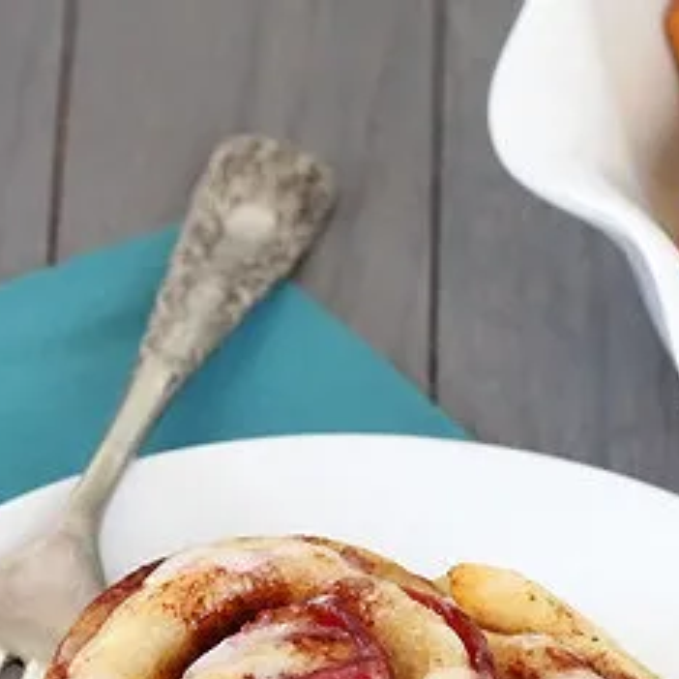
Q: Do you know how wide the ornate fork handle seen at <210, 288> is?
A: Approximately 1.6 cm
